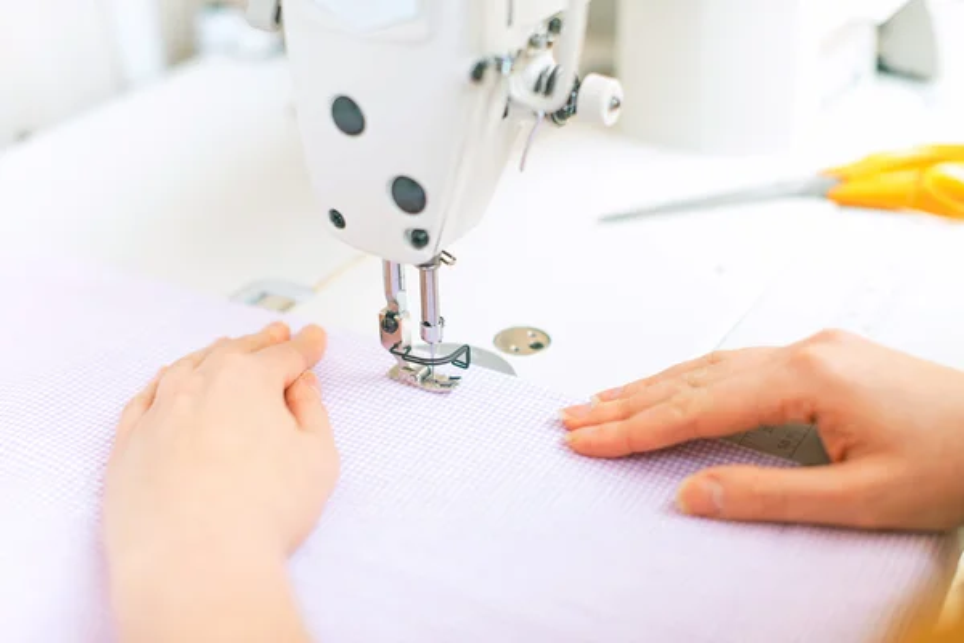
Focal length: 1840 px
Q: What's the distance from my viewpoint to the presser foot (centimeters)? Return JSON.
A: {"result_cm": 65.4}
